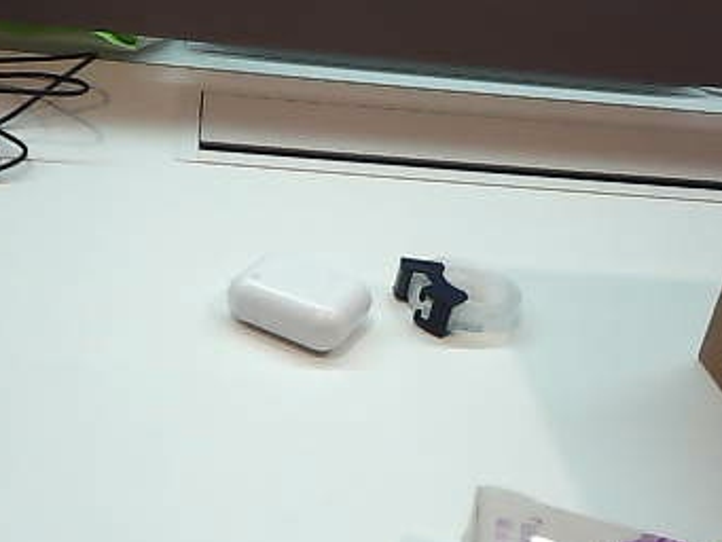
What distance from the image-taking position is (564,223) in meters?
0.530

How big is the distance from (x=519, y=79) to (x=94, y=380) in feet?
1.487

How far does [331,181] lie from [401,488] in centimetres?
24.2

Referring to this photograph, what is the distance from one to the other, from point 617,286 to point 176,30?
0.355 m

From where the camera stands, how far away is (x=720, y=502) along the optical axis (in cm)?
35.0

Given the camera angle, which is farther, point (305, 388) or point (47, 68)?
point (47, 68)

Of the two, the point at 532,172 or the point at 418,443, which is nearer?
the point at 418,443

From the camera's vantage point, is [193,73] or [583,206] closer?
[583,206]

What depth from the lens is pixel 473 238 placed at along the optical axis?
500 mm

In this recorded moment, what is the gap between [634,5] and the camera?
2.227 feet

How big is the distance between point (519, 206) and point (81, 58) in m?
0.323

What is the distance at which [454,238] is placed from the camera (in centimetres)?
49.7

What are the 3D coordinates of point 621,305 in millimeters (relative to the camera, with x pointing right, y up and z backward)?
(122, -17, -459)

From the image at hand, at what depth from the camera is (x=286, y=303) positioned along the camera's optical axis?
1.289 feet

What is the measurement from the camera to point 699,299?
0.476m

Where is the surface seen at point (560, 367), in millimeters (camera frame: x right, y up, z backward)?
(83, -41, -410)

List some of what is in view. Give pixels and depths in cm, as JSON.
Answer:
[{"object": "white case", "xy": [299, 303], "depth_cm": 39.2}, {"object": "small dark clip", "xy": [430, 299], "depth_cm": 41.3}]

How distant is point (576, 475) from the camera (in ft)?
1.153
